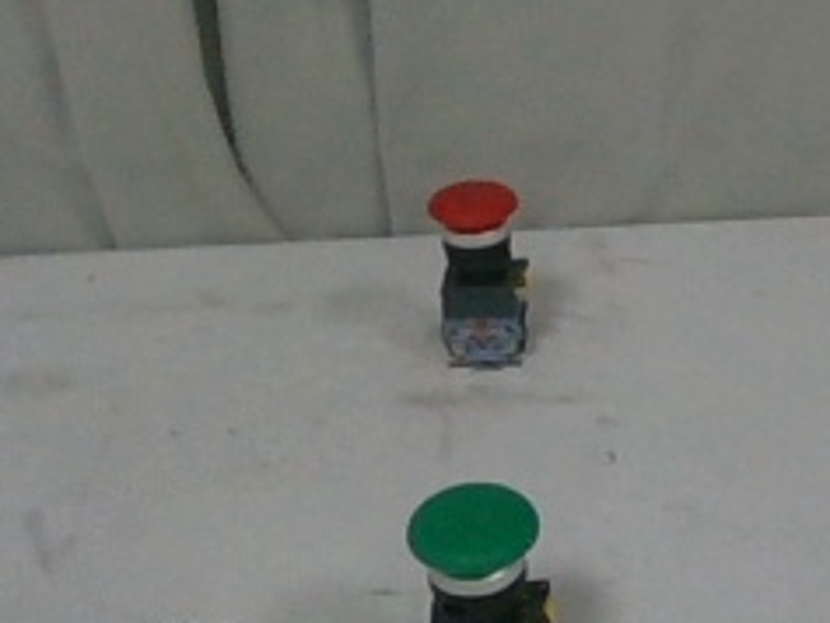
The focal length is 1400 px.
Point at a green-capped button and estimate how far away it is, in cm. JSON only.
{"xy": [474, 526], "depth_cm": 40.6}
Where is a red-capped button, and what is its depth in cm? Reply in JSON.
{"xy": [474, 204], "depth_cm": 58.7}
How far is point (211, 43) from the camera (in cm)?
65.0
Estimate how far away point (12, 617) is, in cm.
49.0
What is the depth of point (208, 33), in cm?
64.7
